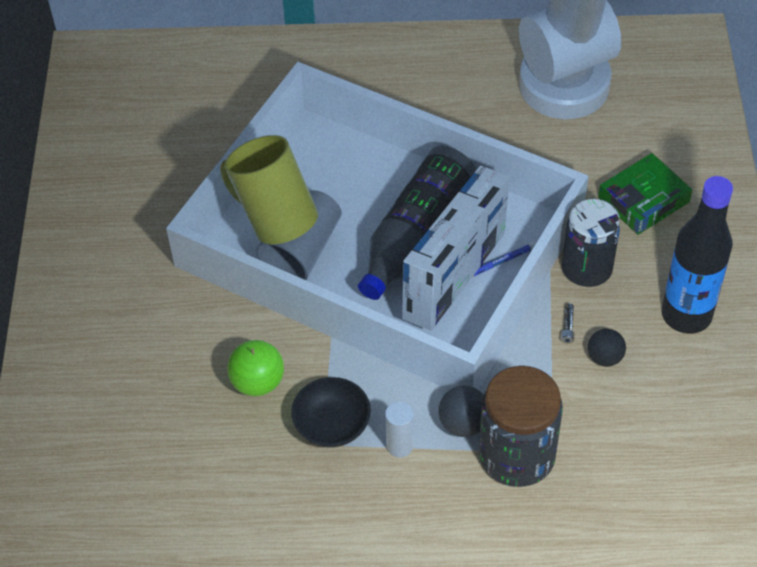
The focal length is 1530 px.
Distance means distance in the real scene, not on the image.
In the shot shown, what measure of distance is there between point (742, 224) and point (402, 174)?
0.42m

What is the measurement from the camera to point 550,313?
178.4 centimetres

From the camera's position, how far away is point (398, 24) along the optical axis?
2.06 metres

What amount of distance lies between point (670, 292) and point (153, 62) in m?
0.76

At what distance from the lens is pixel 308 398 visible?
1.71 metres

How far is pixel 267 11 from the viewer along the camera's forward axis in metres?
3.43

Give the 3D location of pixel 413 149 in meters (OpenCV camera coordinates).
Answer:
(0.044, -0.169, 1.922)

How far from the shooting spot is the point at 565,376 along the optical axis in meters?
1.73

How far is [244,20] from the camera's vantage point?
3.41m

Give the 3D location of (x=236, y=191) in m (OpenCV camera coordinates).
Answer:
(-0.161, -0.104, 1.735)

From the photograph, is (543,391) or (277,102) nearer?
(543,391)

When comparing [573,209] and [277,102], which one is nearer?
[573,209]

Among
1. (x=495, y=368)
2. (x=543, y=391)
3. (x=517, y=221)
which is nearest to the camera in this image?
(x=543, y=391)

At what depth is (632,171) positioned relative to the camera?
187.2cm

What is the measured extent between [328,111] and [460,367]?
0.45 meters

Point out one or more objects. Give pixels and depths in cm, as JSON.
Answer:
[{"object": "ball", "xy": [461, 410], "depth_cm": 164.9}, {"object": "bowl", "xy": [330, 412], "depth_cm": 170.8}]

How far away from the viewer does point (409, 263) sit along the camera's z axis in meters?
1.68

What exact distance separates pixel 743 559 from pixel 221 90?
0.89m
